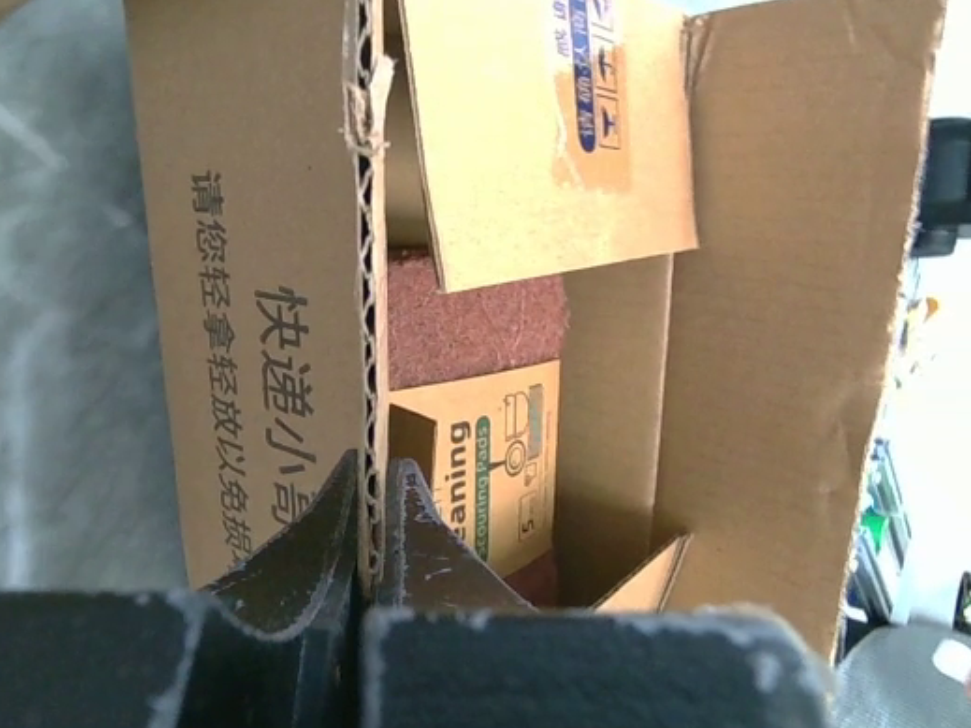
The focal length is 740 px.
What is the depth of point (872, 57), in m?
0.192
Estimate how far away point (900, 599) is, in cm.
101.4
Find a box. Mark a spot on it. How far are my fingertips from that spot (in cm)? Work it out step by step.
Where the fingertips would meet: at (385, 473), depth ≈ 14.9 cm
Box: at (726, 362), depth ≈ 24.1 cm
Forward = object depth − fingertip depth = 24.1 − 14.9 = 9.2 cm
Right of the fingertips ≈ 10.9 cm
Down from the fingertips ≈ -2.6 cm
Total distance = √(forward² + right² + down²) = √(9.2² + 10.9² + (-2.6)²) = 14.5 cm
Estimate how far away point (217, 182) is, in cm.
16.3
